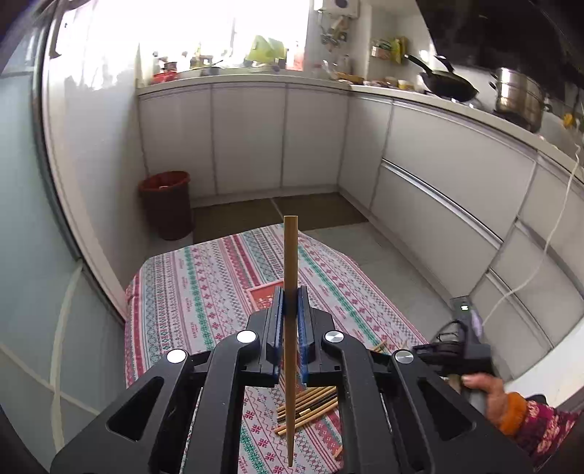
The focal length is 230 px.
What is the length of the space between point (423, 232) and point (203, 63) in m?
1.769

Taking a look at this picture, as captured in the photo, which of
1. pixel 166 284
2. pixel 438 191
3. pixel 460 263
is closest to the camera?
pixel 166 284

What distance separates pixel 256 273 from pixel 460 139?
83.0cm

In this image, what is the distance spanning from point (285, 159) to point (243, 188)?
306 millimetres

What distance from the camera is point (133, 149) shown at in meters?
0.801

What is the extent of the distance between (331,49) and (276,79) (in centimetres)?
87.4

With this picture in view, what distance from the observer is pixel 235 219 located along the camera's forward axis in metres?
1.218

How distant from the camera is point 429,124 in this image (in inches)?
27.64

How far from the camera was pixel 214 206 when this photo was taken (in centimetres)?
128.8

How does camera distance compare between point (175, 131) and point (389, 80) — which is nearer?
point (175, 131)

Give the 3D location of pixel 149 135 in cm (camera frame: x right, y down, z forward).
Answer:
(-74.4, -53.8, 90.9)

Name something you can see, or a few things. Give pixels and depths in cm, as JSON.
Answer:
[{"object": "dark red bin", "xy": [166, 204], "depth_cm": 91.8}, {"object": "patterned tablecloth", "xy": [204, 284], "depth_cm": 51.2}, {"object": "black wok", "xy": [447, 86], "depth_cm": 68.0}, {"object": "white cabinets", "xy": [248, 135], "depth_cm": 111.9}, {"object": "chopstick", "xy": [291, 277], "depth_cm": 11.0}, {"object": "box", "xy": [264, 296], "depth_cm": 40.2}]

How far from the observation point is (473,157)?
1.819 ft

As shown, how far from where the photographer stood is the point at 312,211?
1.345 metres

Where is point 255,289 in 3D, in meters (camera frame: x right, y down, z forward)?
(-0.065, 0.091, 0.391)

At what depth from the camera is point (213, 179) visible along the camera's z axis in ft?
3.951

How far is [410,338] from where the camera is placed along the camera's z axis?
0.416 m
